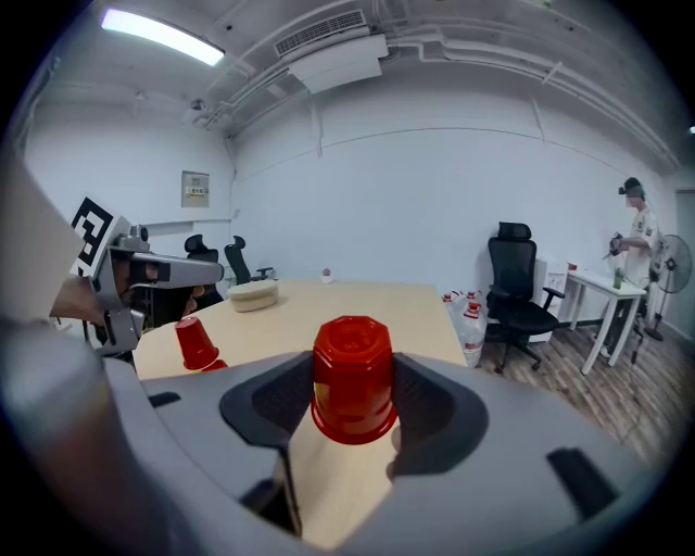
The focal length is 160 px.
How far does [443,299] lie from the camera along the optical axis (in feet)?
4.351

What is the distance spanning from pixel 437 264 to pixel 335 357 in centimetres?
170.2

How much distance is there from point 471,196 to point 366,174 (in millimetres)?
1081

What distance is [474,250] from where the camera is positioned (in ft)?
4.516

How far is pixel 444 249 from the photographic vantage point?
1.480m

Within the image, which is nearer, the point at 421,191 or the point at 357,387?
the point at 357,387

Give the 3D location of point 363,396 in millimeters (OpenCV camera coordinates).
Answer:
(6, 70, 81)

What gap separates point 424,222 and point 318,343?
1.671 metres

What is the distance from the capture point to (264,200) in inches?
83.03

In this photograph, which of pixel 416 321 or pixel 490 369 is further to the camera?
pixel 490 369

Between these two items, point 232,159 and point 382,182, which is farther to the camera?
point 232,159

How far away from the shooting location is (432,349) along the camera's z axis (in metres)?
0.352

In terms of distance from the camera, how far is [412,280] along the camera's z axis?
167.4cm

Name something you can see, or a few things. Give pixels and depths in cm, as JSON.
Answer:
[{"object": "inverted red cup", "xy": [352, 364], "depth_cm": 7.8}]

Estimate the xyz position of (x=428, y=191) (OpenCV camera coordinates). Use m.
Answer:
(0.731, -0.811, 1.407)

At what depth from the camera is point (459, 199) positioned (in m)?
1.317

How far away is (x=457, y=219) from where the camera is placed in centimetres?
137.3

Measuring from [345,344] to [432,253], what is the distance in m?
1.665
